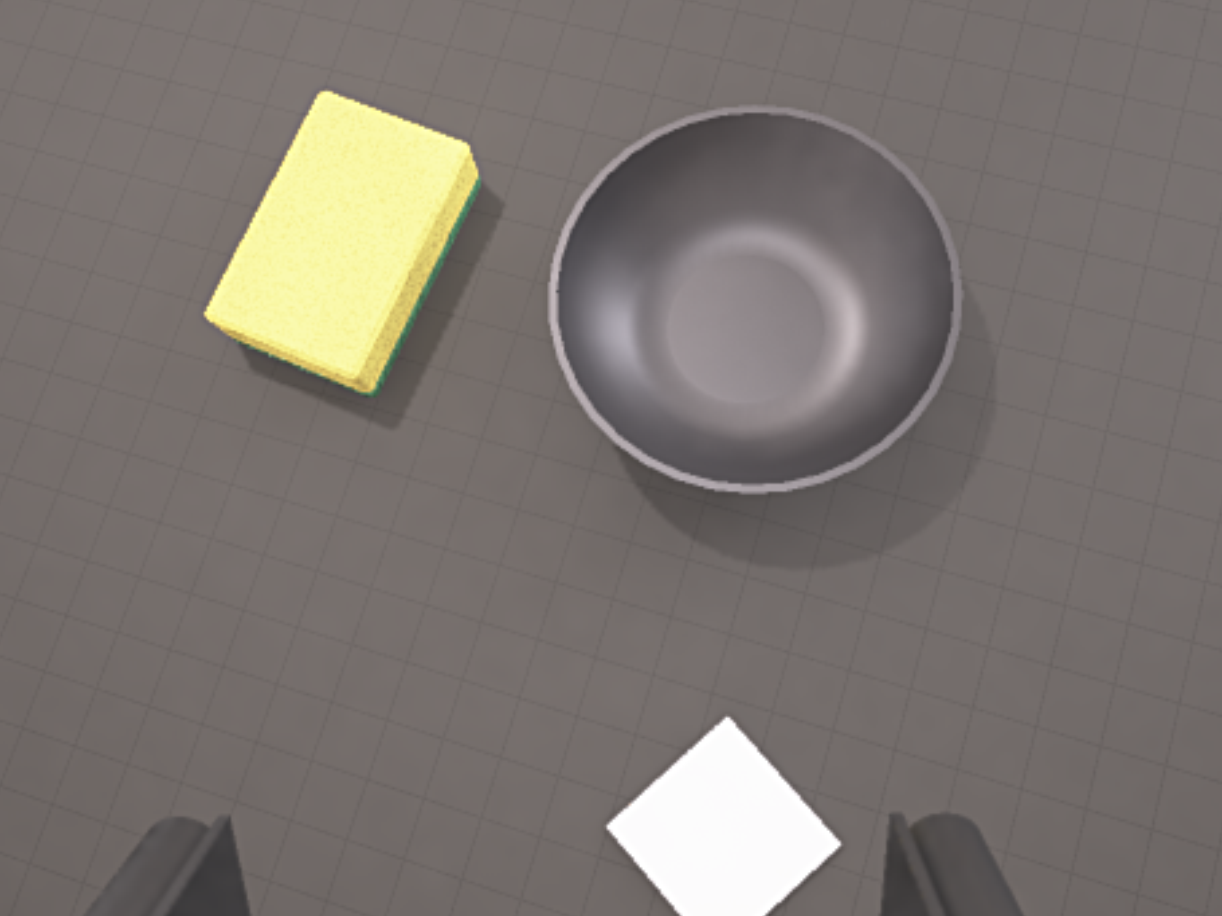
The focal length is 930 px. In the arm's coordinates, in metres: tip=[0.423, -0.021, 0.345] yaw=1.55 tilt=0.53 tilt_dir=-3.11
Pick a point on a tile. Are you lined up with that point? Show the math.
Tile: pixel (723, 836)
Going straight down, the gripper lands at: (644, 742)
Gap right in the picture ~ 0.029 m
Gap up in the picture ~ -0.033 m
Picture right, in the arm's axes = (cos(yaw), sin(yaw)) = (cos(1.55), sin(1.55)) = (0.021, 1.000)
Picture up, in the arm's axes = (-sin(yaw), cos(yaw)) = (-1.000, 0.021)
Move = gap right * picture right + gap up * picture up = 0.029 * (0.021, 1.000) + (-0.033) * (-1.000, 0.021) = (0.034, 0.028) m
Target = tip + move = (0.423, -0.021) + (0.034, 0.028) = (0.457, 0.007) m
Length of the move = sqrt(0.034**2 + 0.028**2) = 0.044 m
Lined up (within 0.02 m)? 0.044 >= 0.02, so no
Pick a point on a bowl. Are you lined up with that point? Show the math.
Bowl: pixel (756, 299)
Going straight down, the gripper lands at: (644, 742)
Gap right in the picture ~ 0.047 m
Gap up in the picture ~ 0.177 m
Picture right, in the arm's axes = (cos(yaw), sin(yaw)) = (cos(1.55), sin(1.55)) = (0.021, 1.000)
Picture up, in the arm's axes = (-sin(yaw), cos(yaw)) = (-1.000, 0.021)
Move = gap right * picture right + gap up * picture up = 0.047 * (0.021, 1.000) + 0.177 * (-1.000, 0.021) = (-0.176, 0.051) m
Target = tip + move = (0.423, -0.021) + (-0.176, 0.051) = (0.247, 0.030) m
Length of the move = sqrt((-0.176)**2 + 0.051**2) = 0.183 m
Lined up (within 0.02 m)? 0.183 >= 0.02, so no
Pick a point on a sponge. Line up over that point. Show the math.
Sponge: pixel (347, 243)
Going straight down, the gripper lands at: (644, 742)
Gap right in the picture ~ -0.115 m
Gap up in the picture ~ 0.197 m
Picture right, in the arm's axes = (cos(yaw), sin(yaw)) = (cos(1.55), sin(1.55)) = (0.021, 1.000)
Picture up, in the arm's axes = (-sin(yaw), cos(yaw)) = (-1.000, 0.021)
Move = gap right * picture right + gap up * picture up = -0.115 * (0.021, 1.000) + 0.197 * (-1.000, 0.021) = (-0.199, -0.111) m
Target = tip + move = (0.423, -0.021) + (-0.199, -0.111) = (0.224, -0.132) m
Length of the move = sqrt((-0.199)**2 + (-0.111)**2) = 0.228 m
Already lined up (within 0.02 m)? 0.228 >= 0.02, so no
